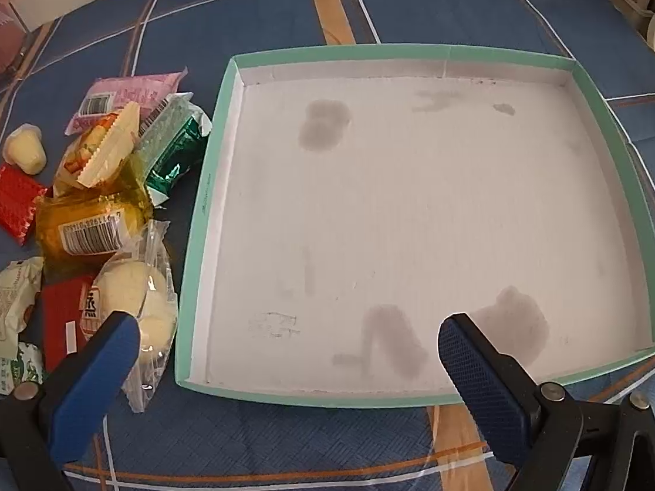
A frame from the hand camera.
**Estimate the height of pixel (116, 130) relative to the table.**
Approximately 5.0 centimetres.

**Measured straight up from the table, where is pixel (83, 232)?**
Approximately 3.6 centimetres.

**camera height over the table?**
Approximately 19.6 centimetres.

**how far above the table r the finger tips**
Approximately 6.6 centimetres.

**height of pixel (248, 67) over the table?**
Approximately 1.6 centimetres.

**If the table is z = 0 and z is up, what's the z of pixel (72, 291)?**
Approximately 2.0 centimetres.

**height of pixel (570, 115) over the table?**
Approximately 0.0 centimetres.

